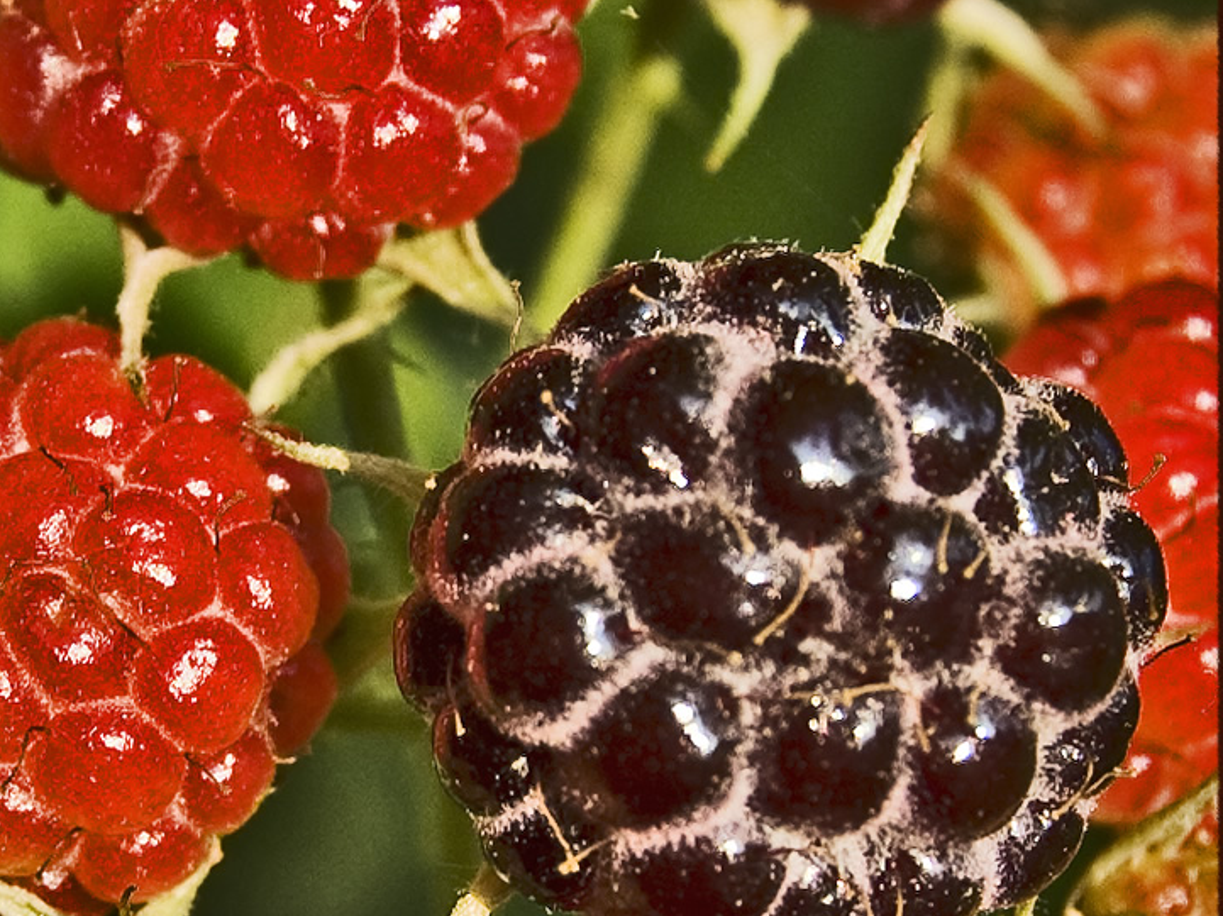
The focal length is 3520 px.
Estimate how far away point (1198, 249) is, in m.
0.094
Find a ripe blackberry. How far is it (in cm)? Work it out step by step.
Position in the image: (780, 612)
Edges: (415, 561), (1137, 661)
Span in pixels = √((1137 − 415)² + (661 − 561)²) = 729 px
True span ≈ 1.3 cm
Distance = focal length × true span / span in pixels = 3520 × 1.3 / 729 = 6.3 cm
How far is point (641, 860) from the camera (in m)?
0.065
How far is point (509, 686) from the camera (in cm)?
6.4
